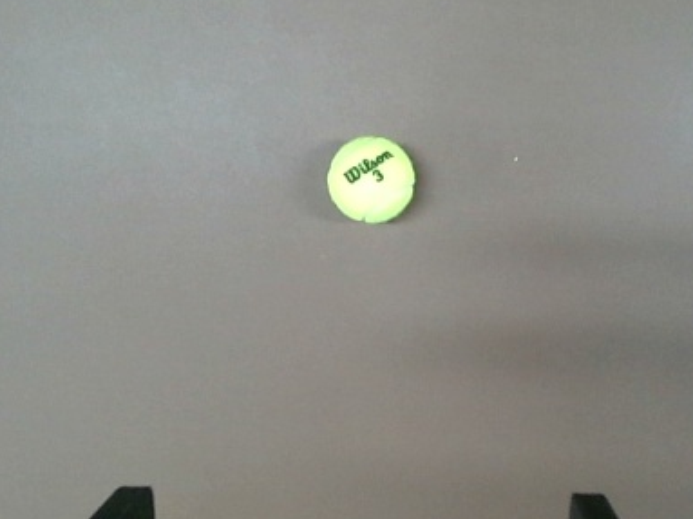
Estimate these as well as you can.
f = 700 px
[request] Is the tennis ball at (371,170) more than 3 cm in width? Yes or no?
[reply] yes
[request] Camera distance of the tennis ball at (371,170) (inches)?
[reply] 21.0
